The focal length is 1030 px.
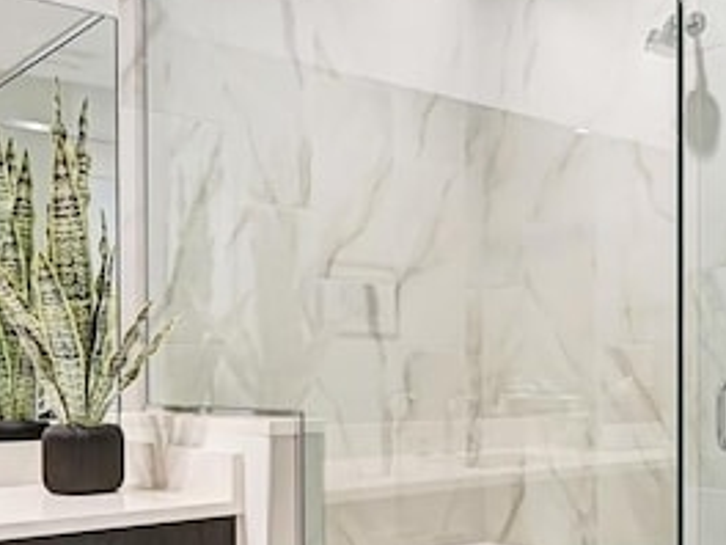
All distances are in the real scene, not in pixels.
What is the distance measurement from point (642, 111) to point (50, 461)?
4.71 ft

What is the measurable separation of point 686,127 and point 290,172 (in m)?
1.04

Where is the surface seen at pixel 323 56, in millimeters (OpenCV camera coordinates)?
(-86, -487, 2420)

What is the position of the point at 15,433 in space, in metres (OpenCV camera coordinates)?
(-0.82, 0.38, 2.46)

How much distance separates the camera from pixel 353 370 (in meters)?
2.22

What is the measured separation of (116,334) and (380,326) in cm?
78

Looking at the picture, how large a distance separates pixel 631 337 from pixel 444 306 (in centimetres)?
44

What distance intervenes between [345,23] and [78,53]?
27.8 inches

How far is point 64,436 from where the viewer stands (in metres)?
2.27

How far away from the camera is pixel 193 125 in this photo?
8.65 ft

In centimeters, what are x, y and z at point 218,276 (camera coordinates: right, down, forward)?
(-35, 1, 254)

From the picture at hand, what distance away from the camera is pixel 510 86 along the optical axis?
2.16 metres

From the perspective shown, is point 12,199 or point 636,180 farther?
point 12,199

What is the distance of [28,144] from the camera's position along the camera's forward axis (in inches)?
101

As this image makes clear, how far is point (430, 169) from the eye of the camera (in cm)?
224

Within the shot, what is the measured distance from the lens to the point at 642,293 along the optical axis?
188 centimetres

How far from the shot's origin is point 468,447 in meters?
2.14

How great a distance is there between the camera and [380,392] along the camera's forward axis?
7.22ft

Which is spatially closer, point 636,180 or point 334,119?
point 636,180

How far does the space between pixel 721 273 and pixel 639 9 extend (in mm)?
582
